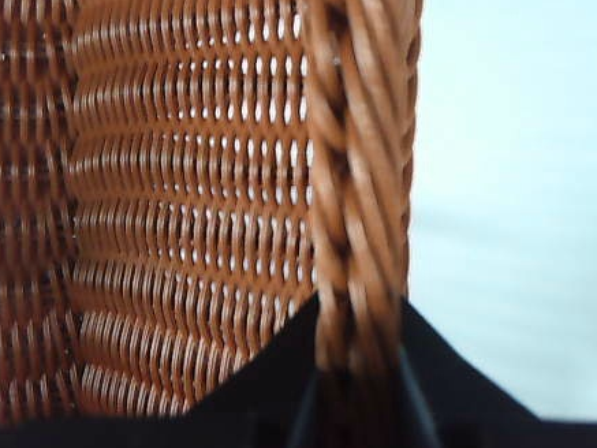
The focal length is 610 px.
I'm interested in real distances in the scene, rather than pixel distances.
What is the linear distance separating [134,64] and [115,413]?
131mm

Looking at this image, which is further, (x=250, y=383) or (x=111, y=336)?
(x=111, y=336)

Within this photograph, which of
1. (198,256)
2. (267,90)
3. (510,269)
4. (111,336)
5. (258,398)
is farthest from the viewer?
(510,269)

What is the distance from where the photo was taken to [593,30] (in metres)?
0.271

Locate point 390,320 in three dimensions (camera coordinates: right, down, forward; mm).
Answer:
(15, 16, 101)

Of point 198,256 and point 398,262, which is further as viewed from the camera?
point 198,256

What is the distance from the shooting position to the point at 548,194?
0.268m

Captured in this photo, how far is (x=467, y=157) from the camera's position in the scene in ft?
0.961

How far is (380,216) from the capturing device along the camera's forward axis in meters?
0.098

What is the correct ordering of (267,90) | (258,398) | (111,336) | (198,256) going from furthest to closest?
(111,336)
(198,256)
(267,90)
(258,398)

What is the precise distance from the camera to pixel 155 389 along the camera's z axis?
23.0cm

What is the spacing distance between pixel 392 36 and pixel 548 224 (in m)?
0.200

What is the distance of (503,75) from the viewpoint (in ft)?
0.953

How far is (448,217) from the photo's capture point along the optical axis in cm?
29.4

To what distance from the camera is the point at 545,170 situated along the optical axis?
27.1 centimetres

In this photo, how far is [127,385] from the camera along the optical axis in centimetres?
24.0

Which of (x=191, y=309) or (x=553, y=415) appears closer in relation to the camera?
(x=191, y=309)

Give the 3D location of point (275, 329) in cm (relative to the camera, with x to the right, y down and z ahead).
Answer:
(-0.7, 3.3, 19.5)

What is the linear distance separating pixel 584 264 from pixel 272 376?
8.01 inches

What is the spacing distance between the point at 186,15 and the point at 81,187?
8.7 centimetres

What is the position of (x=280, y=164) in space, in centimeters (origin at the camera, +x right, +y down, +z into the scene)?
(-0.6, -1.8, 19.1)

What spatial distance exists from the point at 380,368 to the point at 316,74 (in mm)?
49

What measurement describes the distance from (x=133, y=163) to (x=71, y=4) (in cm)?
7.5
